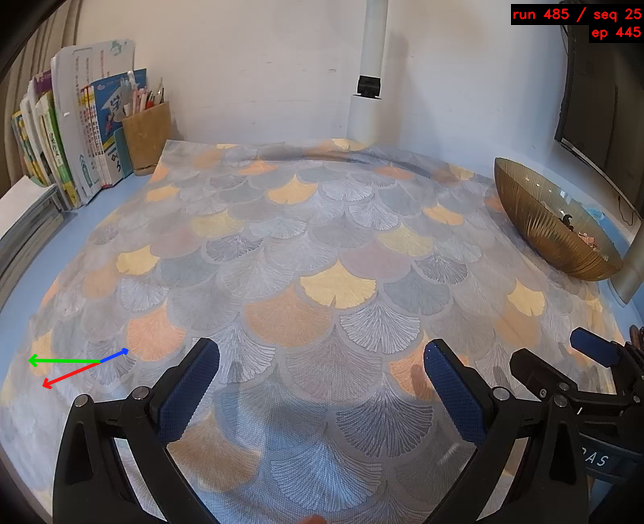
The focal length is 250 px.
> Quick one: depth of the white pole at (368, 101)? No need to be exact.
27 cm.
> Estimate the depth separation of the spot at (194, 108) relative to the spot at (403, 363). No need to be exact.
21 cm.
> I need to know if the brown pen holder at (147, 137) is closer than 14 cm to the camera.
No.
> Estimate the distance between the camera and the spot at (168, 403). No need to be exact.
6 cm.
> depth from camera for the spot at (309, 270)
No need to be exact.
19 cm.
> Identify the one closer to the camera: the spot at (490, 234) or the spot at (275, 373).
The spot at (275, 373).
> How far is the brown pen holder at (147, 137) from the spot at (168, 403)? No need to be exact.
44 cm.
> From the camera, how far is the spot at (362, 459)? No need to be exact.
10 cm.
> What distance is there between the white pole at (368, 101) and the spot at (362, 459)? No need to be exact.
37 cm.
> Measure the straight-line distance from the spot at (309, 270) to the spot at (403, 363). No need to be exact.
10 cm.
